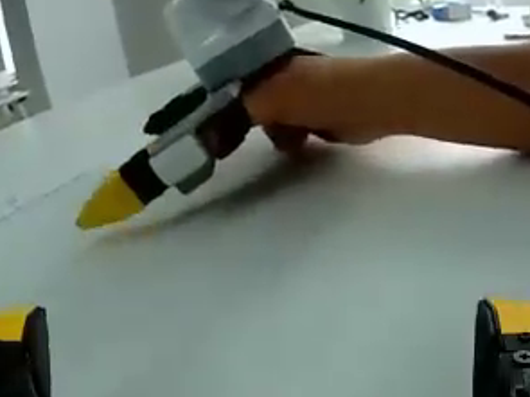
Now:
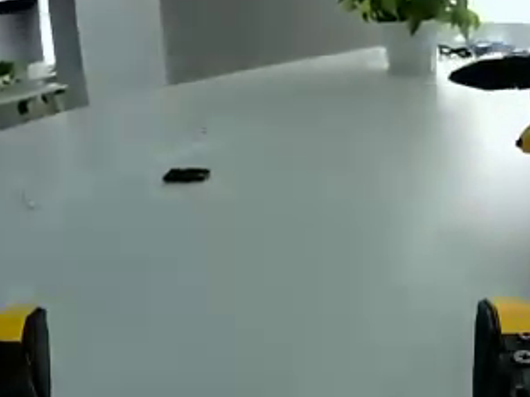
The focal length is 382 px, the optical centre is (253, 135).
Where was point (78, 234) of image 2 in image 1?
[27, 247]
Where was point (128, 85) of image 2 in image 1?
[89, 84]
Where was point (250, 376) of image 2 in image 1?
[184, 383]
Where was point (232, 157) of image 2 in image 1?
hidden
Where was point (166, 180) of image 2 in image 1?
hidden
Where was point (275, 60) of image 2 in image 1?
hidden
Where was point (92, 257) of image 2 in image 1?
[39, 270]
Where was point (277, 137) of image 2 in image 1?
hidden
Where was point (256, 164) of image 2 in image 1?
hidden
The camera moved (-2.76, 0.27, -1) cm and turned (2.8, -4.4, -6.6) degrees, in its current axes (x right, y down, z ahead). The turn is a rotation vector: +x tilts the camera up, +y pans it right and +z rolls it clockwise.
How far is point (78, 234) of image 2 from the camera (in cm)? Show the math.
In image 1: (27, 247)
Lens distortion: too large to triangulate
Depth ≈ 26.1 cm
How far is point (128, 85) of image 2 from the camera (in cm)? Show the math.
In image 1: (89, 84)
Lens distortion: too large to triangulate
Depth ≈ 240.9 cm
